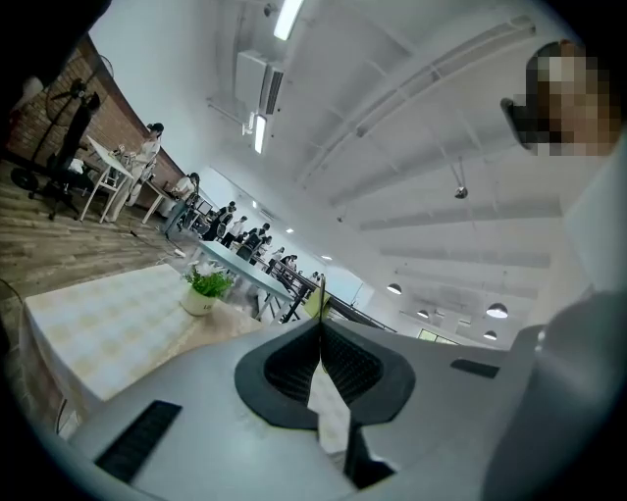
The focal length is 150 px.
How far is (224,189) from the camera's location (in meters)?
4.429

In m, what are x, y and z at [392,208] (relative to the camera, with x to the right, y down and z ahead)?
(1.795, -0.951, 3.020)

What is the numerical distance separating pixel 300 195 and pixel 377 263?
133.74 inches

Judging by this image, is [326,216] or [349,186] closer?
[349,186]

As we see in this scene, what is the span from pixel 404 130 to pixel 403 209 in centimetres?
169.2

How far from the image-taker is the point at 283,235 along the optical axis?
487.3 cm

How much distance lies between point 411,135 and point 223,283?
2650 millimetres

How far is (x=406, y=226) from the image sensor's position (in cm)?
313.6

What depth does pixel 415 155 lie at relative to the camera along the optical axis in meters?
1.749

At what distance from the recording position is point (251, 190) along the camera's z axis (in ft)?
11.748

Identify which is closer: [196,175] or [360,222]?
[196,175]

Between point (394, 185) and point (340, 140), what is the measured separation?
4.263 feet

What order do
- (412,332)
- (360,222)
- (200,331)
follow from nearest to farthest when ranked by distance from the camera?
(200,331), (360,222), (412,332)

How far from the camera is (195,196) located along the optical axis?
2.297 meters

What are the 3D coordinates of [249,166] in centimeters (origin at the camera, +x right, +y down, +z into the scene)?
(-171.5, -227.0, 344.9)

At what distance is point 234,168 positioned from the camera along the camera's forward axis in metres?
3.329

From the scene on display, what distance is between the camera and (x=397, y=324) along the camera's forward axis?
5137 mm

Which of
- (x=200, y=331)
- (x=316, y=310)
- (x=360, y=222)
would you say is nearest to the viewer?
(x=200, y=331)

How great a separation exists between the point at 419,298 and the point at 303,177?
6389 millimetres

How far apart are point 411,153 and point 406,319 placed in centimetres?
607.4

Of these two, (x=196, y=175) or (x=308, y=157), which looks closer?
(x=196, y=175)

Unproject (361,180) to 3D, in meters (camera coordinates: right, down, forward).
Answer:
(1.004, -1.455, 2.818)

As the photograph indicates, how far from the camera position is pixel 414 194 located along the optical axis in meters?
2.378
